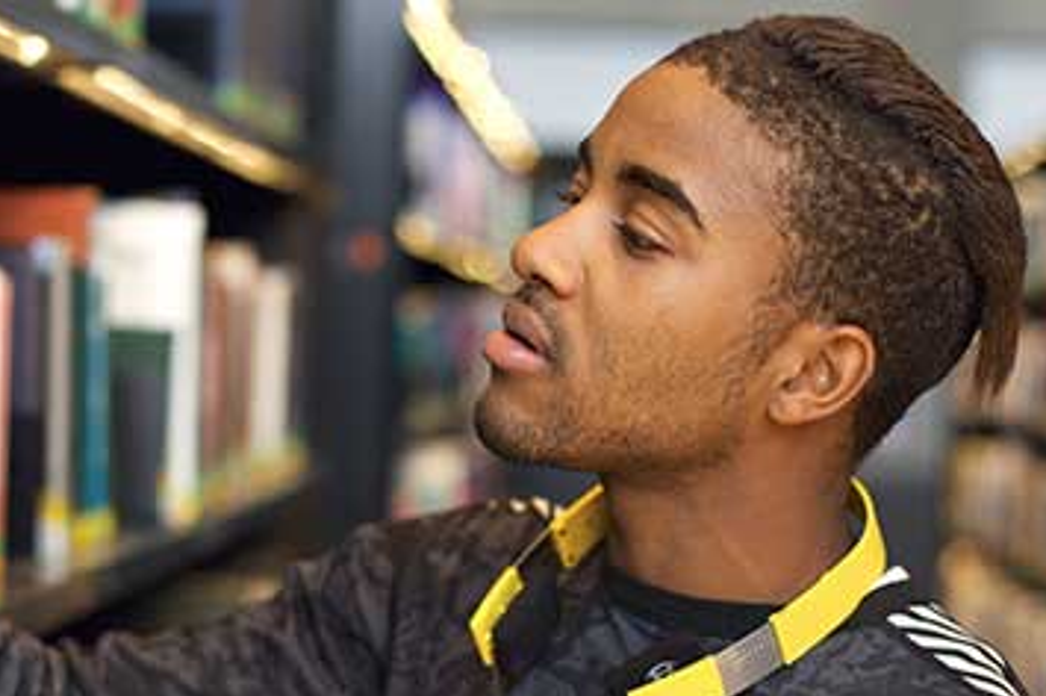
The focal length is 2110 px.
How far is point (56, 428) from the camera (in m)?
1.839
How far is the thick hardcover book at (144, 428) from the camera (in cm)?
215.4
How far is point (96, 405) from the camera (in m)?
1.946
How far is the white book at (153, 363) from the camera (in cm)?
220.5
